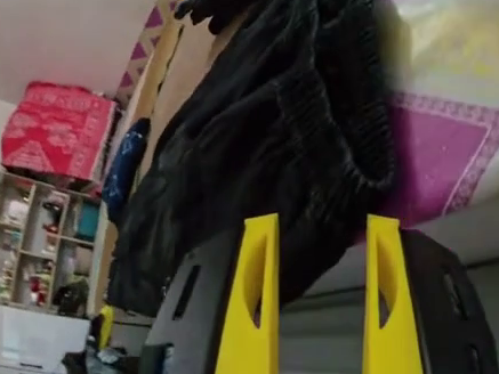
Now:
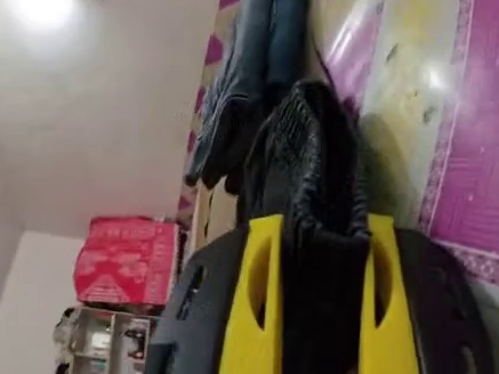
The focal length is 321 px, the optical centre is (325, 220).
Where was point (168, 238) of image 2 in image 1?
[103, 114]
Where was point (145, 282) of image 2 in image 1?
[72, 154]
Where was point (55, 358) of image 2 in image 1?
out of view
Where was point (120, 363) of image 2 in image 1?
[34, 234]
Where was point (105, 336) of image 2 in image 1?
[23, 206]
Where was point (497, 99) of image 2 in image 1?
out of view
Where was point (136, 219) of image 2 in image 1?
[74, 89]
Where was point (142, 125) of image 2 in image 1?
out of view
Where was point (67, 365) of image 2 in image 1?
out of view
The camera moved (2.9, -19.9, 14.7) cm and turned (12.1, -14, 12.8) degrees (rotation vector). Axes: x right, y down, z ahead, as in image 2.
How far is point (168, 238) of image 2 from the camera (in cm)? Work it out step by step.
Same point in image 1: (103, 114)
Lens distortion: too large to triangulate
Estimated depth: about 331.9 cm
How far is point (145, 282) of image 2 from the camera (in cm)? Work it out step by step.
Same point in image 1: (72, 154)
Lens distortion: too large to triangulate
Estimated depth: about 303.1 cm
